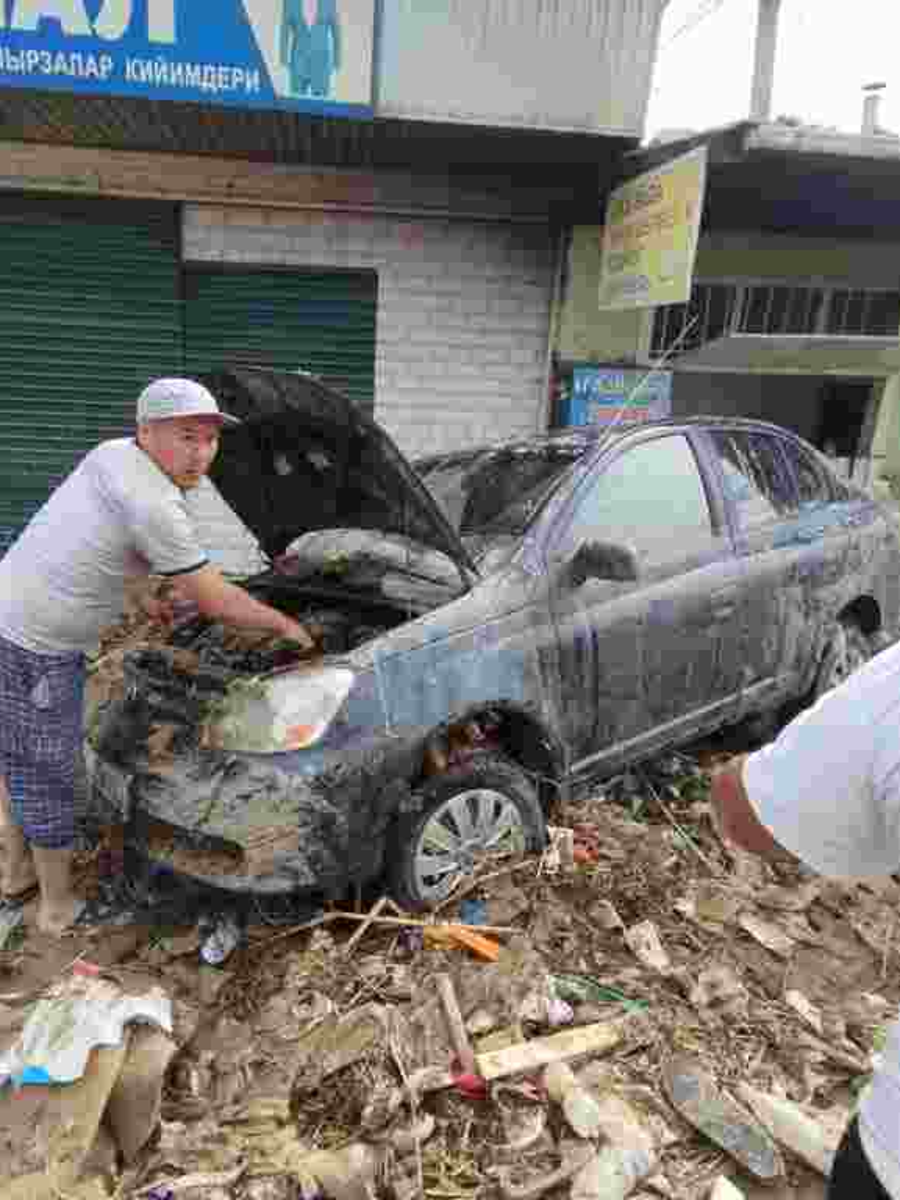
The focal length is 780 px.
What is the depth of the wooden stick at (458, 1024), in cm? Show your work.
Endpoints: (438, 972), (474, 1087)
Actual span ≈ 32.9 cm
Apparent span = √((474 - 438)² + (1087 - 972)²) = 121 px
Distance = focal length × actual span / apparent span = 780 × 32.9 / 121 = 212.1 cm
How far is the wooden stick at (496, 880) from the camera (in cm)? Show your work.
Endpoints: (457, 913), (533, 854)
Actual span ≈ 31.8 cm
Apparent span = √((533 - 457)² + (913 - 854)²) = 96 px
Distance = focal length × actual span / apparent span = 780 × 31.8 / 96 = 258.4 cm
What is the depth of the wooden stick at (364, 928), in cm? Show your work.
Endpoints: (386, 898), (343, 951)
Actual span ≈ 21.3 cm
Apparent span = √((386 - 343)² + (951 - 898)²) = 68 px
Distance = focal length × actual span / apparent span = 780 × 21.3 / 68 = 244.3 cm
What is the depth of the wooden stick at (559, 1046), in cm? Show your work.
Endpoints: (477, 1068), (625, 1031)
Actual span ≈ 41.2 cm
Apparent span = √((625 - 477)² + (1068 - 1031)²) = 153 px
Distance = focal length × actual span / apparent span = 780 × 41.2 / 153 = 210.0 cm
